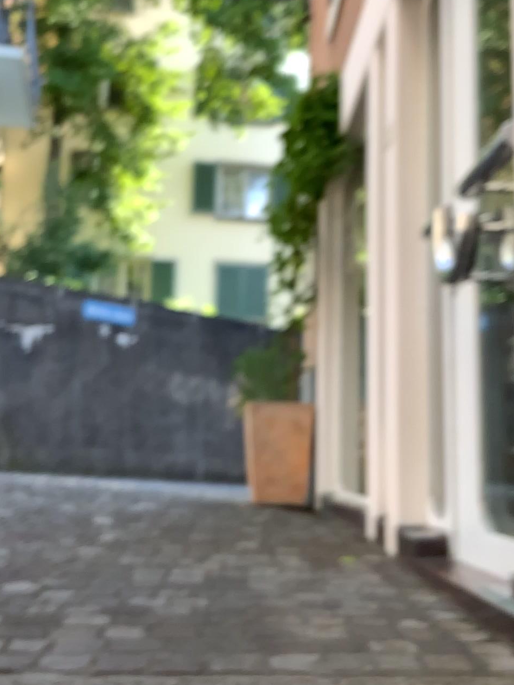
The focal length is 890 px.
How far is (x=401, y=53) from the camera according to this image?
10.6ft

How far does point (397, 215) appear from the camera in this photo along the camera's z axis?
320cm

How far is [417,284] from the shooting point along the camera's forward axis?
9.91 feet

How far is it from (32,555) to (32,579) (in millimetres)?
410

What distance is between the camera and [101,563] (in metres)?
2.58

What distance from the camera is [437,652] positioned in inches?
65.9

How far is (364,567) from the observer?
2576 mm

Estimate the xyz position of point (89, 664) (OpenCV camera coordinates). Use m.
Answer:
(-0.29, 0.56, 1.59)

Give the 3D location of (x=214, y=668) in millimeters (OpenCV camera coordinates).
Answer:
(-72, 566, 1567)

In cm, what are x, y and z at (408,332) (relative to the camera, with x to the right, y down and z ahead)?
(53, -3, 306)

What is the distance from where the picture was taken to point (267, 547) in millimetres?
2991

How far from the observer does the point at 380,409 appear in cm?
318

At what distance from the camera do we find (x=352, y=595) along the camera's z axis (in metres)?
2.16
